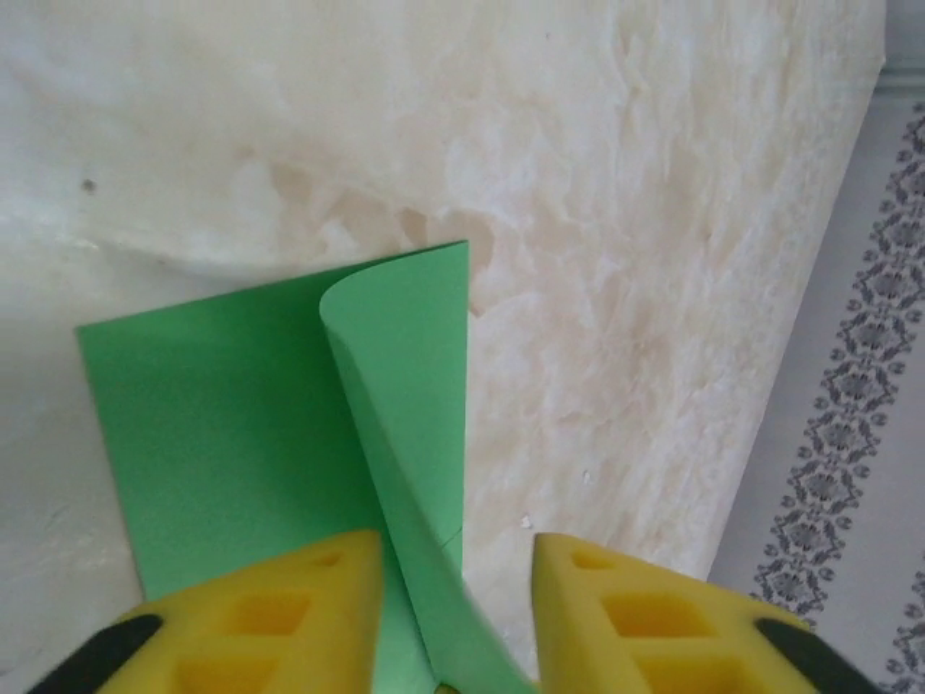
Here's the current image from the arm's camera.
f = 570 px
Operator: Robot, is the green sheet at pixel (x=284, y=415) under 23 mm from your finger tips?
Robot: No
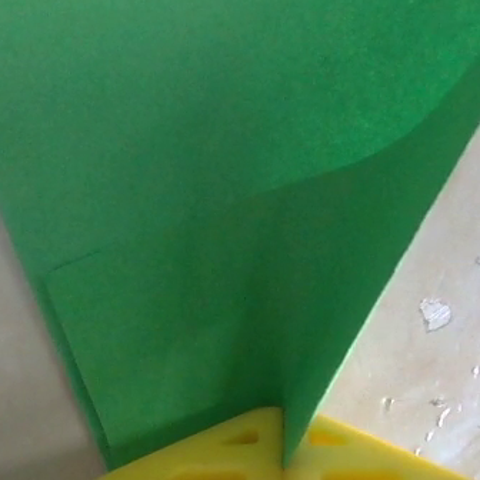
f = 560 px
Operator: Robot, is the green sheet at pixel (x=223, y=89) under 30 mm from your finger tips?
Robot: No
